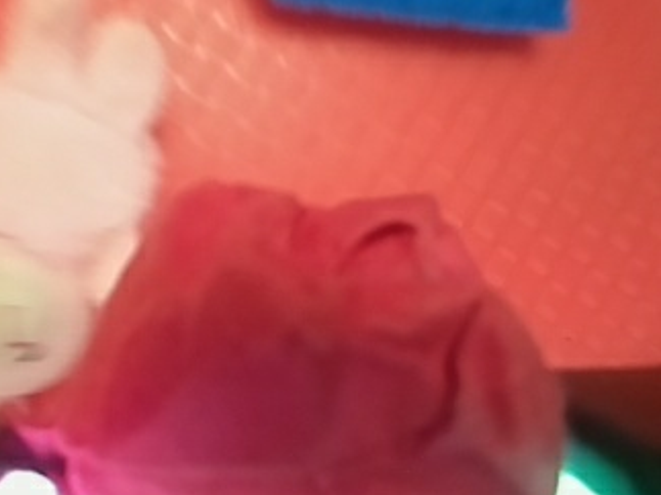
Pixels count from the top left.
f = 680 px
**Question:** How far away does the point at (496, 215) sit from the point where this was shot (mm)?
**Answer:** 167 mm

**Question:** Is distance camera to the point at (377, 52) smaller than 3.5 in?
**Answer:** No

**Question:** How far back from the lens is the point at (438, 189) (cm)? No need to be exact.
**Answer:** 16 cm

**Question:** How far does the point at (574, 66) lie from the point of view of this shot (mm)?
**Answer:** 167 mm

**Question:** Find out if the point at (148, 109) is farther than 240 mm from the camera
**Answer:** No

